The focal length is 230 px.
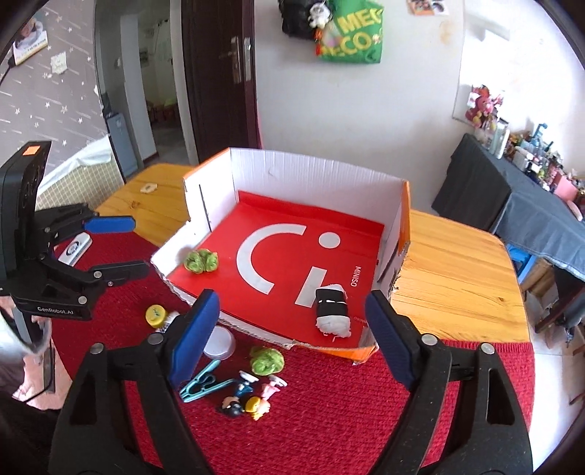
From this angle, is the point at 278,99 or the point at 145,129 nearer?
the point at 278,99

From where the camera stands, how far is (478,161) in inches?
27.56

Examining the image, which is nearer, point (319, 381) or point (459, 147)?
point (319, 381)

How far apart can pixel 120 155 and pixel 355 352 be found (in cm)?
295.1

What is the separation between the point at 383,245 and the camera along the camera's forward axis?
0.322m

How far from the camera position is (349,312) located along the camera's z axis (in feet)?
0.800

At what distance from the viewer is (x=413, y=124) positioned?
1026 millimetres

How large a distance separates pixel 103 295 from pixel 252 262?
0.832ft

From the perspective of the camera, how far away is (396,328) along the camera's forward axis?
0.078 m

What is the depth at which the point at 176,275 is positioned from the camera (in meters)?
0.282

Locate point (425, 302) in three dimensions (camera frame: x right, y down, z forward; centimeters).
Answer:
(18.5, 9.5, 25.8)

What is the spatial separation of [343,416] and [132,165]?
3.055 m

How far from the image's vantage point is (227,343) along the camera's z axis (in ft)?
0.699

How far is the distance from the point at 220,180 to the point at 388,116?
113.0 centimetres

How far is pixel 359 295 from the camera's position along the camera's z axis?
0.264 meters

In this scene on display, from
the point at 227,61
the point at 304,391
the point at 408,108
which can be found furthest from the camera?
the point at 408,108

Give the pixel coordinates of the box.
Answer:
(314, 172)

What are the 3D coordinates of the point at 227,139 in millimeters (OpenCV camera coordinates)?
(-399, -591, 1304)

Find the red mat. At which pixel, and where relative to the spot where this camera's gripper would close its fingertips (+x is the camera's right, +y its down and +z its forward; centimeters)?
(329,420), offset (3.7, 14.4, 3.0)
